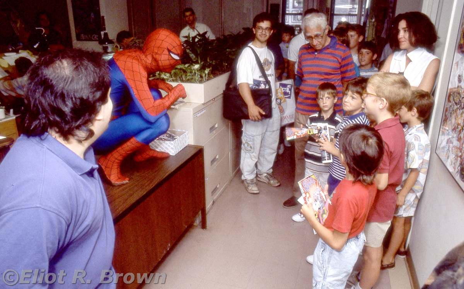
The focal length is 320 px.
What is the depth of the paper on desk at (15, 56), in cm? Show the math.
Endpoints: (3, 58), (34, 55)
Physical span: about 27.5 cm
Apparent span = sqrt((34 - 3)^2 + (58 - 55)^2) = 31 px
Depth = focal length * physical span / apparent span = 320 * 27.5 / 31 = 283.9 cm
